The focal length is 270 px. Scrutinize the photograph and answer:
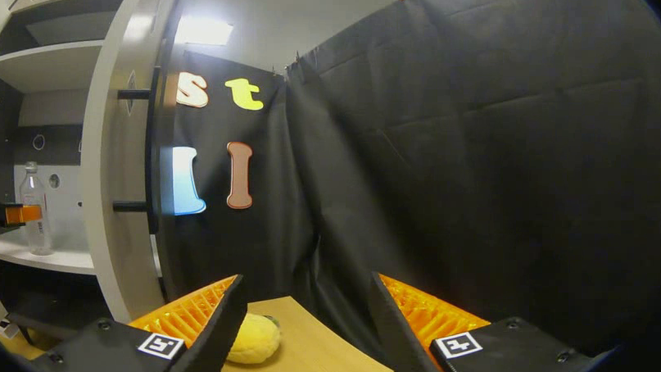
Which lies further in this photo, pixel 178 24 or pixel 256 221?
pixel 256 221

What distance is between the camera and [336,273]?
110.3 centimetres

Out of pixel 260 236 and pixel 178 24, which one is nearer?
pixel 178 24

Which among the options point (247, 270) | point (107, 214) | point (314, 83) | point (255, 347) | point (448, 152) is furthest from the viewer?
point (314, 83)

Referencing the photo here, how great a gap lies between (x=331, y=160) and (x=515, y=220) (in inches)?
31.01

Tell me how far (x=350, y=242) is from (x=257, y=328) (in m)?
0.58

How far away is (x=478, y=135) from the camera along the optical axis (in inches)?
26.34

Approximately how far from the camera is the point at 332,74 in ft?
3.61

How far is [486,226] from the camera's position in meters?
0.68

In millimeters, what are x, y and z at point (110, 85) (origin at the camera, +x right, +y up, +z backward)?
(-151, 76, -119)

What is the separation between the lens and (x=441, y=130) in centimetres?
75.9

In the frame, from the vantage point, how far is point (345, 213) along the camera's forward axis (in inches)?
42.17

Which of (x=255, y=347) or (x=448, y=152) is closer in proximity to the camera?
(x=255, y=347)

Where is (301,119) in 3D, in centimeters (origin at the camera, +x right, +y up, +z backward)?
(-14.3, 38.3, -127.1)

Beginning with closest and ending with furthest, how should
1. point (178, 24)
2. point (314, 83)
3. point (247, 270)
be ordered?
point (178, 24) → point (247, 270) → point (314, 83)

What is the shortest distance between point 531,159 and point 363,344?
100.0cm

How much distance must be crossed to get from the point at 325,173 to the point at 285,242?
409mm

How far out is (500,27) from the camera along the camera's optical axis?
0.53m

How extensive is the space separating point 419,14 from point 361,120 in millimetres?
547

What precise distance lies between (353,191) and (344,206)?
0.08 m

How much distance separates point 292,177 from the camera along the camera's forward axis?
1.25m

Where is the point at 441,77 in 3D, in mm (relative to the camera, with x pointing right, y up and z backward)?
(372, 389, -724)

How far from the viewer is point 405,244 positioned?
886 mm
